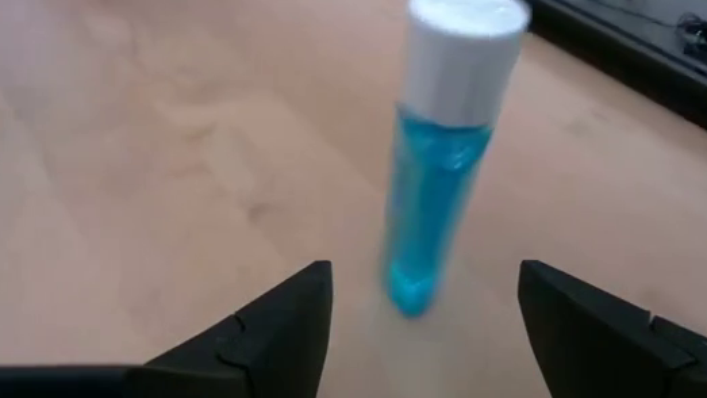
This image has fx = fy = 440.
Along the camera's viewing axis, pixel (476, 3) is 8.3 centimeters out.
Along the camera's viewing axis, pixel (594, 251) is 15.7 centimeters out.
Along the camera's viewing axis, pixel (211, 25) is 24.1 centimeters out.
Along the camera's viewing axis, pixel (563, 119) is 20.7 centimeters out.
Along the camera's viewing axis, pixel (484, 383) is 12.5 centimeters out.
Along the camera's viewing axis, pixel (361, 58) is 23.0 centimeters out.
